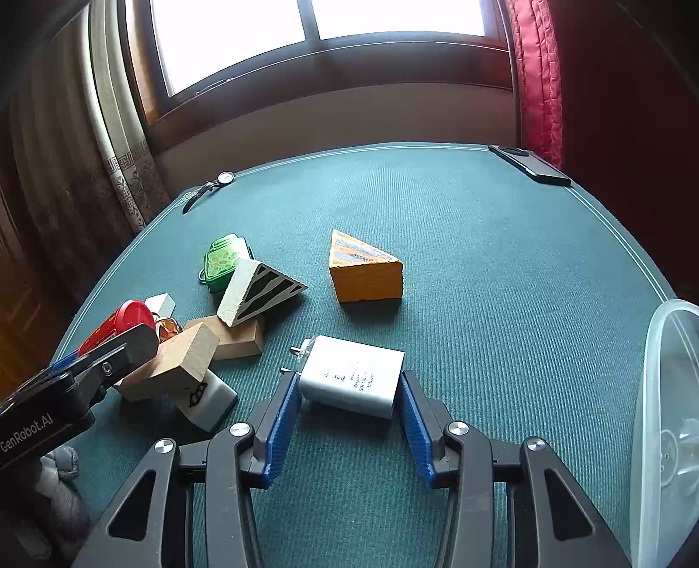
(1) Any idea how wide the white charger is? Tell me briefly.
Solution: About 3.0 cm.
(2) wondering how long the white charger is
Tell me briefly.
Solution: It measures roughly 4.3 cm.
